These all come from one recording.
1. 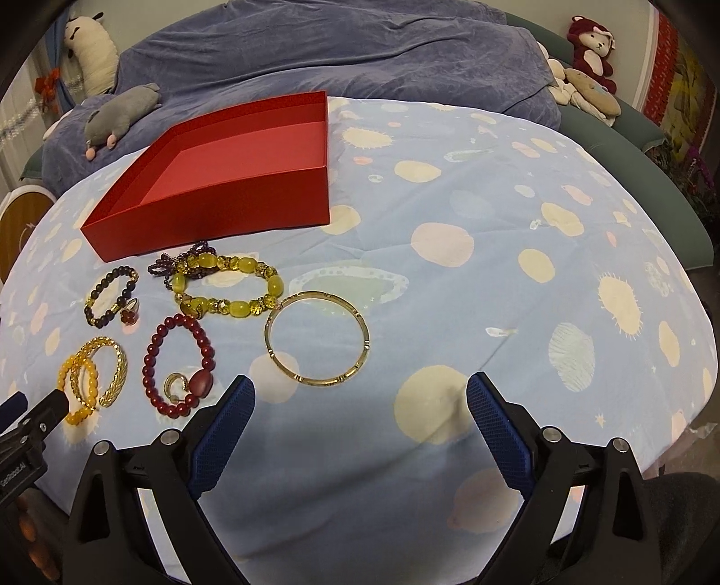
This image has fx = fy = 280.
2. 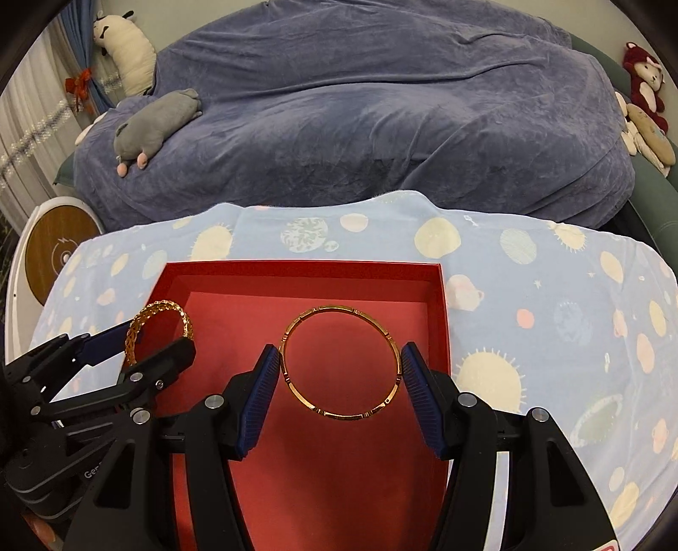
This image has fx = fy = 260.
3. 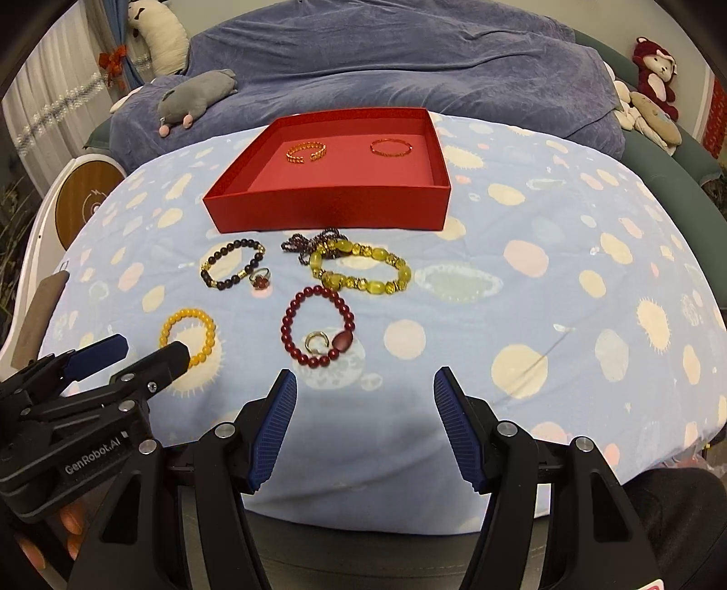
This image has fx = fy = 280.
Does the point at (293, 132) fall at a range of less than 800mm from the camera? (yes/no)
Yes

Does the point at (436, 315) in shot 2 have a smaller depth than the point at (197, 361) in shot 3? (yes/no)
Yes

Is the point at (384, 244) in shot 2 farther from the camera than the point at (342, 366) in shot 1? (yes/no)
Yes

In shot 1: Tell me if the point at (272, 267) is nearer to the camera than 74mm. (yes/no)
No

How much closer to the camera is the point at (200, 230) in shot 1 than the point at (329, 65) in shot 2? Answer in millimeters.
531mm

